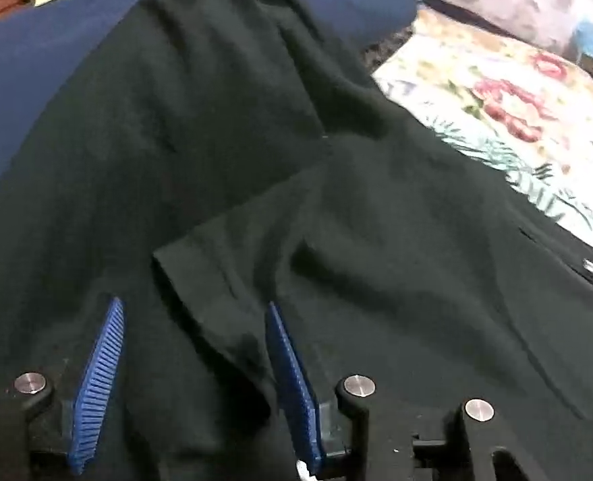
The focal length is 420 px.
Q1. is point (24, 89) further away than 2 inches from cam
(A) No (B) Yes
A1. B

Q2. Estimate how far from the lens point (39, 24) is.
(A) 5.6 inches (B) 12.2 inches (C) 26.4 inches
A2. A

Q3. What's the depth to point (198, 478)?
(A) 4.6 inches (B) 2.8 inches
A3. A

